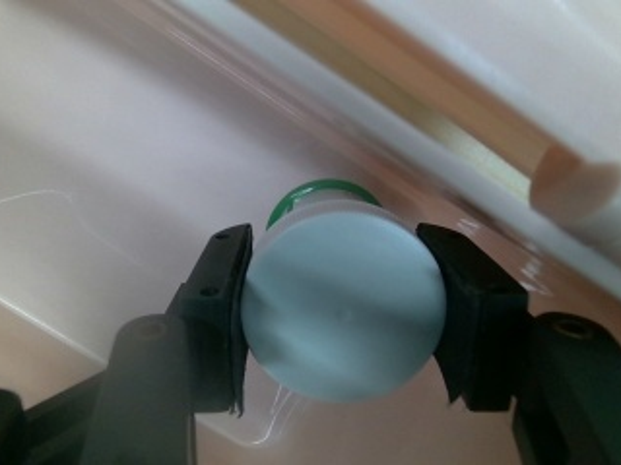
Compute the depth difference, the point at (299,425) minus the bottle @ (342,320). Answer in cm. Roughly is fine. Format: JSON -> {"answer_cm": 12}
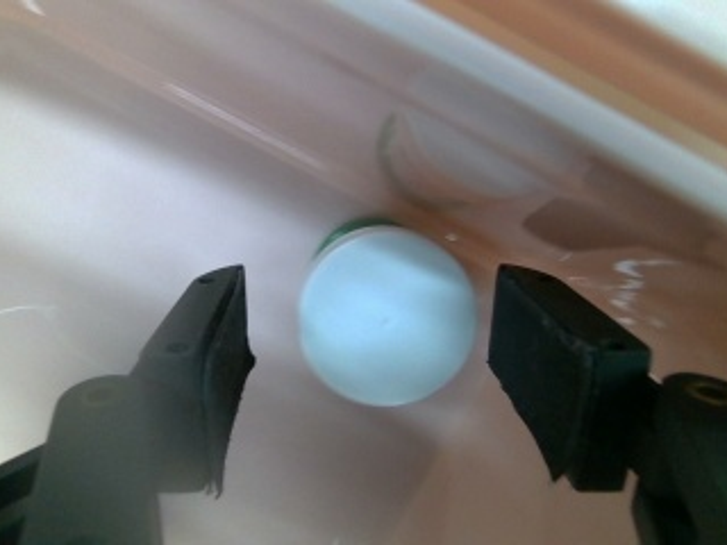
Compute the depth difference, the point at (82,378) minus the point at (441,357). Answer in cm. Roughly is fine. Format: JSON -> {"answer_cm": 5}
